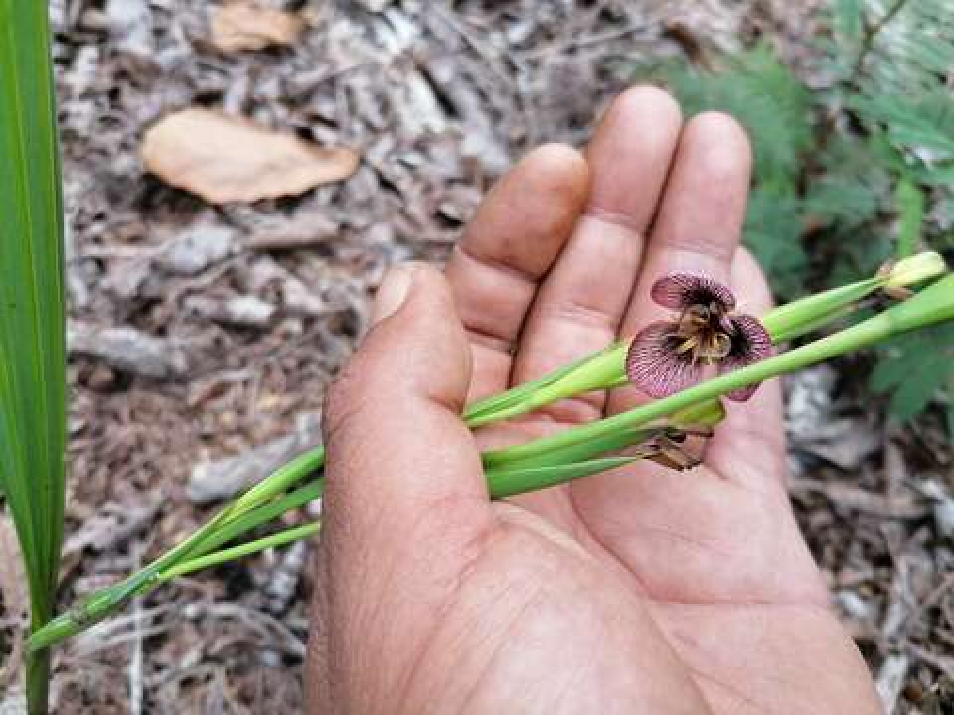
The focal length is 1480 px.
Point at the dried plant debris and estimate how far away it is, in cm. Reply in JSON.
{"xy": [239, 157], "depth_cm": 53.3}
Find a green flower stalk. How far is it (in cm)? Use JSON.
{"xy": [774, 324], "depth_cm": 34.3}
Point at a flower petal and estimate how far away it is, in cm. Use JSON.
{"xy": [746, 350], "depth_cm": 34.4}
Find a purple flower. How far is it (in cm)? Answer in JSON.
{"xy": [694, 338], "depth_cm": 36.0}
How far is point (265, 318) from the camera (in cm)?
51.0
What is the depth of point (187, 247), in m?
0.516
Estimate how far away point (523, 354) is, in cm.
44.6
